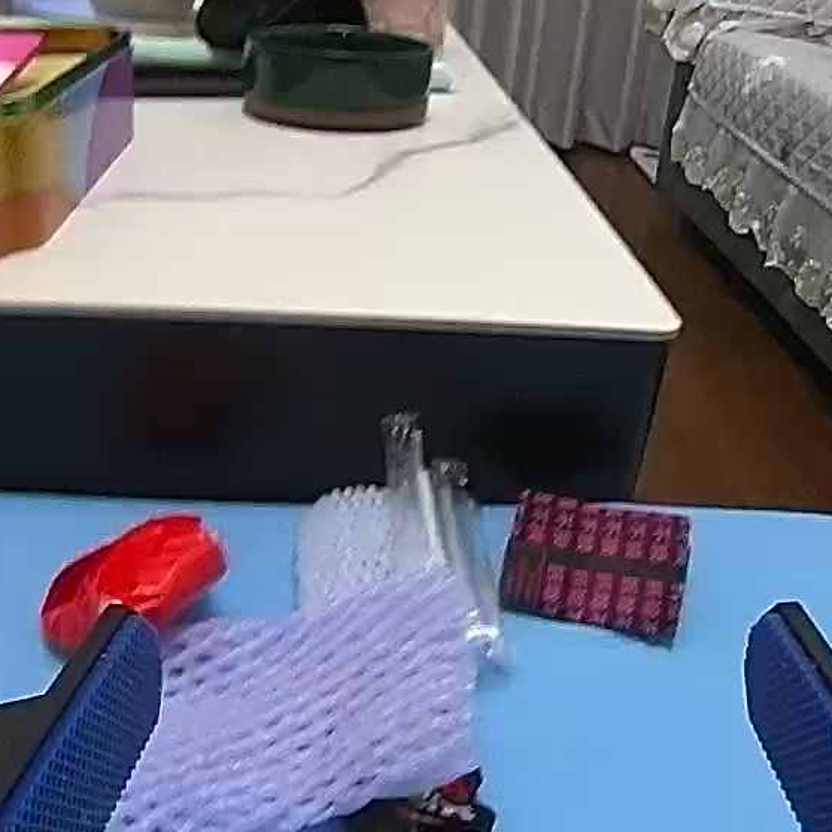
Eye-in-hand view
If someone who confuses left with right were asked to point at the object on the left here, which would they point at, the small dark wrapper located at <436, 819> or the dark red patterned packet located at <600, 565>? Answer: the dark red patterned packet
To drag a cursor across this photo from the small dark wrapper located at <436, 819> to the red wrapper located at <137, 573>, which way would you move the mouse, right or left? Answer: left
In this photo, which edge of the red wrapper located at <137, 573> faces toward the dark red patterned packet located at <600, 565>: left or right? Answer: right
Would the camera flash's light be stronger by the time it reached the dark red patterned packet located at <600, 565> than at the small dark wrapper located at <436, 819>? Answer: no
